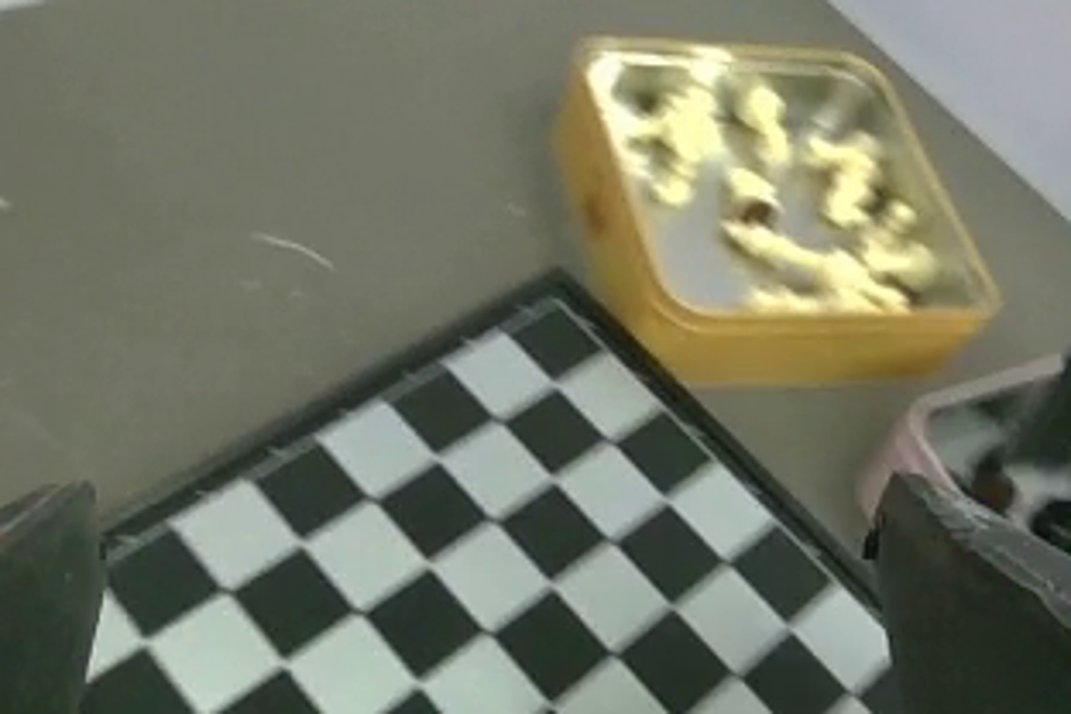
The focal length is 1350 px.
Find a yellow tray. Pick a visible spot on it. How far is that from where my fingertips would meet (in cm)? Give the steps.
Where the fingertips would meet: pixel (483, 515), depth ~ 14.9 cm
Yellow tray: pixel (705, 341), depth ~ 60.8 cm
Forward = object depth - fingertip depth = 60.8 - 14.9 = 45.9 cm
Right of the fingertips ~ 10.3 cm
Down from the fingertips ~ -1.9 cm
Total distance = sqrt(forward**2 + right**2 + down**2) = sqrt(45.9**2 + 10.3**2 + (-1.9)**2) = 47.1 cm
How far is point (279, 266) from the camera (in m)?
0.623
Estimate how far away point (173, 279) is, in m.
0.604
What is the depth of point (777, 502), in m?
0.588
